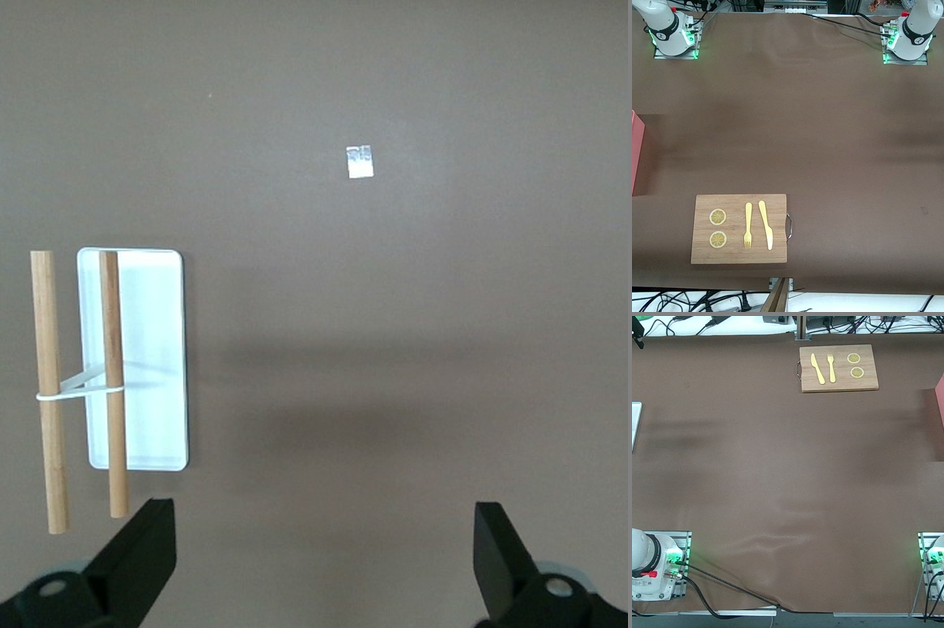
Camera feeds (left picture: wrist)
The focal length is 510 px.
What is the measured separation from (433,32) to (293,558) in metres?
0.578

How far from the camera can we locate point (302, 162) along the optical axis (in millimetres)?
513

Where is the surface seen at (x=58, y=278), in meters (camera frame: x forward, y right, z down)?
(0.551, -0.265, -0.036)

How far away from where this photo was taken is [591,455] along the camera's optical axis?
1.749 feet

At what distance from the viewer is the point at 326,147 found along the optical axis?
50.9 centimetres

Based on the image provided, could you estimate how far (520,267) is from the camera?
0.511m

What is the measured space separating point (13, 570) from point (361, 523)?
1.320ft

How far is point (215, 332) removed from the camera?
546 mm

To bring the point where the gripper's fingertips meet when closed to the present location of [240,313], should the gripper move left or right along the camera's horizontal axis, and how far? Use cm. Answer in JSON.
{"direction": "left", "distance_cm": 8.1}

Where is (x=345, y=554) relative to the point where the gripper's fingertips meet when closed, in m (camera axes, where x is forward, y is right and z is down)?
(0.408, 0.031, 0.210)

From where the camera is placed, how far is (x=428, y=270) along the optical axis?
51.9 cm

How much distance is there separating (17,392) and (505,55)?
0.616 metres

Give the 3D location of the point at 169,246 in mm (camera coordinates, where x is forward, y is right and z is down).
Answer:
(536, -148, -69)

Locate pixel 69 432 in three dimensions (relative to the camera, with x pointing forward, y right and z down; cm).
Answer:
(57.5, -26.6, 13.0)

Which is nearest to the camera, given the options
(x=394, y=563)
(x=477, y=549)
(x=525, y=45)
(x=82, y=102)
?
(x=477, y=549)

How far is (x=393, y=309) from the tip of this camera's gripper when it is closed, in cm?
37.8

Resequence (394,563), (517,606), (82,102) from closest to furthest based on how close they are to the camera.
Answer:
(517,606)
(82,102)
(394,563)

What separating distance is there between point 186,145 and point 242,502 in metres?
0.386

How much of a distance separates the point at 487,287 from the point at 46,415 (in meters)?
0.421

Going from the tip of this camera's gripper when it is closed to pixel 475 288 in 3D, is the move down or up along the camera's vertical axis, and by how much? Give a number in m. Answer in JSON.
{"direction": "up", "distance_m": 0.091}

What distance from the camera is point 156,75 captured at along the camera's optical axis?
20.19 inches

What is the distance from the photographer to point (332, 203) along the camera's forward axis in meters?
0.517

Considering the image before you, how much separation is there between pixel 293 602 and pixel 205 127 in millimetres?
532

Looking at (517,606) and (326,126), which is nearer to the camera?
(517,606)

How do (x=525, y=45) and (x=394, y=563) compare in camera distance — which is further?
(x=394, y=563)

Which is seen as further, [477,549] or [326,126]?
[326,126]

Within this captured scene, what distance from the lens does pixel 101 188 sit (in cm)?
53.3
